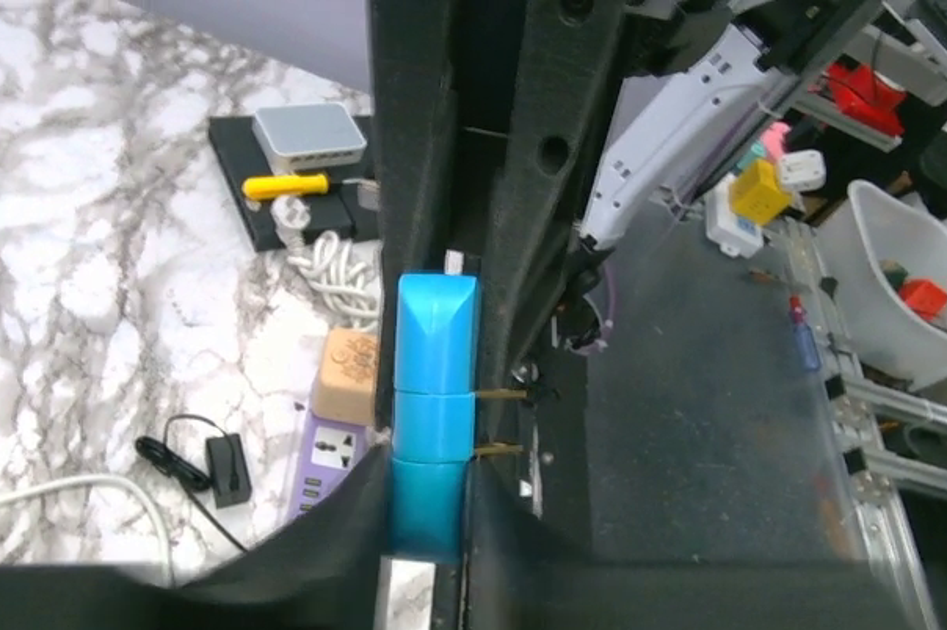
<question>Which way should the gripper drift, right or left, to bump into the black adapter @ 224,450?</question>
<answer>left</answer>
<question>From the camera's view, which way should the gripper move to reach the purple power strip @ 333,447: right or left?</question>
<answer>left</answer>
